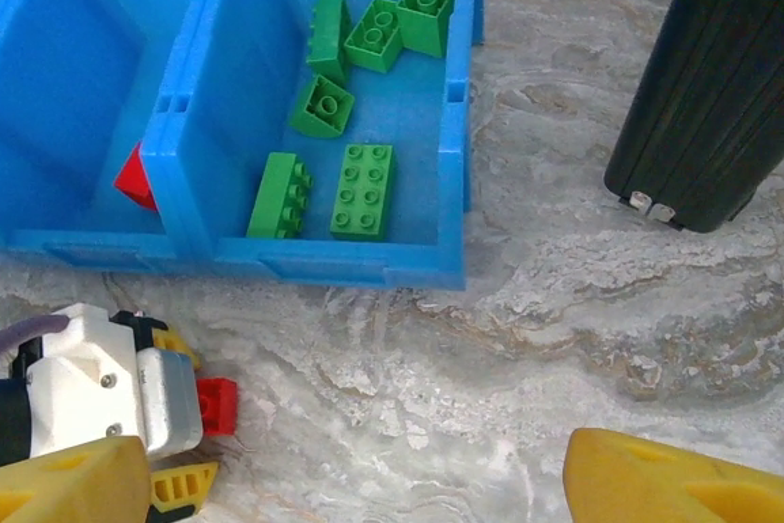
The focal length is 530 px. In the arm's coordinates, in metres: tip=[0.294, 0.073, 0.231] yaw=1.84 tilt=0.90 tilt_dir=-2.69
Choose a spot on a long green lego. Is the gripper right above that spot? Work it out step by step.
Long green lego: pixel (425, 6)
Where the gripper would land: (449, 487)
Offset right in the picture ≈ 0.017 m, after correcting for the viewing angle (in raw pixels, the point is left of the landing spot)
Offset up in the picture ≈ 0.294 m
Picture right, in the arm's axes = (cos(yaw), sin(yaw)) = (cos(1.84), sin(1.84)) = (-0.266, 0.964)
Picture up, in the arm's axes = (-sin(yaw), cos(yaw)) = (-0.964, -0.266)
Move = offset right * picture right + offset up * picture up = 0.017 * (-0.266, 0.964) + 0.294 * (-0.964, -0.266) = (-0.288, -0.062) m
Goal = tip + move = (0.294, 0.073) + (-0.288, -0.062) = (0.006, 0.011) m
Distance to move = sqrt((-0.288)^2 + (-0.062)^2) = 0.295 m
Lined up (within 0.02 m)? 0.295 >= 0.02, so no
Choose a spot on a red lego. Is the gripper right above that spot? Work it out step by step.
Red lego: pixel (218, 393)
Where the gripper would land: (449, 487)
Offset right in the picture ≈ -0.128 m
Offset up in the picture ≈ 0.054 m
Picture right, in the arm's axes = (cos(yaw), sin(yaw)) = (cos(1.84), sin(1.84)) = (-0.266, 0.964)
Picture up, in the arm's axes = (-sin(yaw), cos(yaw)) = (-0.964, -0.266)
Move = offset right * picture right + offset up * picture up = -0.128 * (-0.266, 0.964) + 0.054 * (-0.964, -0.266) = (-0.018, -0.138) m
Goal = tip + move = (0.294, 0.073) + (-0.018, -0.138) = (0.276, -0.065) m
Distance to move = sqrt((-0.018)^2 + (-0.138)^2) = 0.139 m
Lined up (within 0.02 m)? 0.139 >= 0.02, so no
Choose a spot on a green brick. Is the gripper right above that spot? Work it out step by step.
Green brick: pixel (359, 219)
Where the gripper would land: (449, 487)
Offset right in the picture ≈ -0.038 m
Offset up in the picture ≈ 0.152 m
Picture right, in the arm's axes = (cos(yaw), sin(yaw)) = (cos(1.84), sin(1.84)) = (-0.266, 0.964)
Picture up, in the arm's axes = (-sin(yaw), cos(yaw)) = (-0.964, -0.266)
Move = offset right * picture right + offset up * picture up = -0.038 * (-0.266, 0.964) + 0.152 * (-0.964, -0.266) = (-0.136, -0.077) m
Goal = tip + move = (0.294, 0.073) + (-0.136, -0.077) = (0.158, -0.004) m
Distance to move = sqrt((-0.136)^2 + (-0.077)^2) = 0.156 m
Lined up (within 0.02 m)? 0.156 >= 0.02, so no
